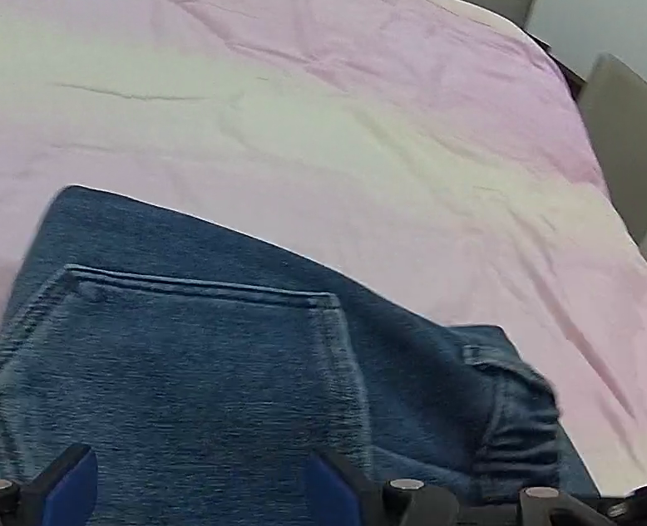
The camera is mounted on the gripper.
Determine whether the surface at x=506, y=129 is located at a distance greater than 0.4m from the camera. yes
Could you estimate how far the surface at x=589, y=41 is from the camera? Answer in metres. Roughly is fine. Maybe 1.66m.
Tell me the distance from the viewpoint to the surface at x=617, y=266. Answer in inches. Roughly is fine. Roughly 29in.
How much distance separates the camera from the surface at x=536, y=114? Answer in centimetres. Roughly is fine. It's 91cm away.
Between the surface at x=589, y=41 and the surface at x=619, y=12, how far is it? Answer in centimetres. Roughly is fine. 15cm
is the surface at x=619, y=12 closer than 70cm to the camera no
